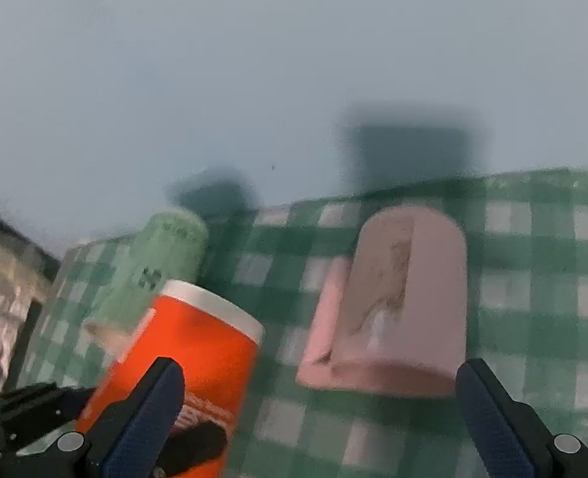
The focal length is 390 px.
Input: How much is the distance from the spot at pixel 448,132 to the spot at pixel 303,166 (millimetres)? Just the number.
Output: 118
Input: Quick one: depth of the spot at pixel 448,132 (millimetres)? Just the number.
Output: 248
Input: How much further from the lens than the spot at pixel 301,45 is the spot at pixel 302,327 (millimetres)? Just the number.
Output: 57
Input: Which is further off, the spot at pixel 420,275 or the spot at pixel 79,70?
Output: spot at pixel 79,70
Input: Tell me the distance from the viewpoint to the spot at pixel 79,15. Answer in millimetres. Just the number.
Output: 212
